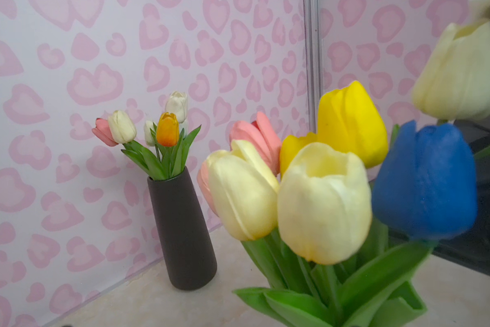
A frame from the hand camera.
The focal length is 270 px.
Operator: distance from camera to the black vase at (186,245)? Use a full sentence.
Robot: Judging by eye, the black vase at (186,245) is 48.2 cm from the camera.
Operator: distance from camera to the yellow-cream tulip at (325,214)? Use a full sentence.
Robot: Judging by eye, the yellow-cream tulip at (325,214) is 9.4 cm from the camera.
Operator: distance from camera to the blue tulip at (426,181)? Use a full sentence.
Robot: Judging by eye, the blue tulip at (426,181) is 10.2 cm from the camera.
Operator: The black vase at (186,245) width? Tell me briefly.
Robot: The black vase at (186,245) measures 8.5 cm across.
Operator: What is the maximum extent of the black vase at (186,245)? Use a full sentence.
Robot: In real life, the black vase at (186,245) is about 20.4 cm long.
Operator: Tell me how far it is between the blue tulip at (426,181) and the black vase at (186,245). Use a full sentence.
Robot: The real-world distance between the blue tulip at (426,181) and the black vase at (186,245) is approximately 41.1 cm.
